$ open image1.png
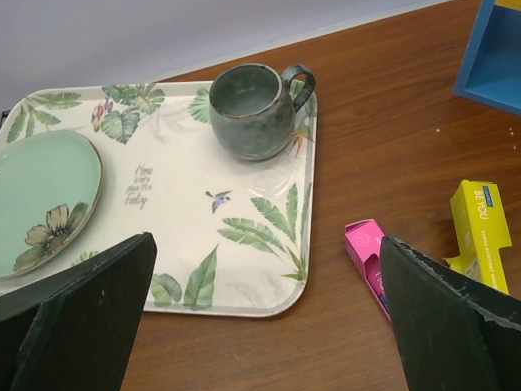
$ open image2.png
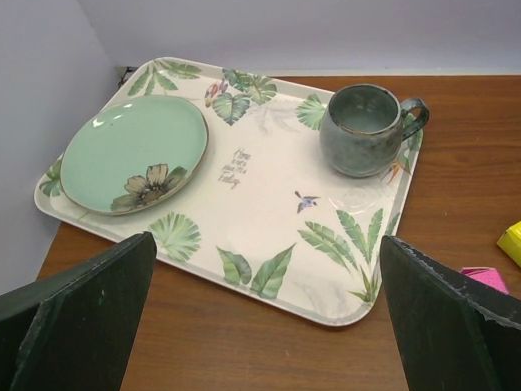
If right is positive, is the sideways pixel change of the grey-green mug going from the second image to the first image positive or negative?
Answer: negative
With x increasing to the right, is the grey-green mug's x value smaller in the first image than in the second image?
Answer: yes
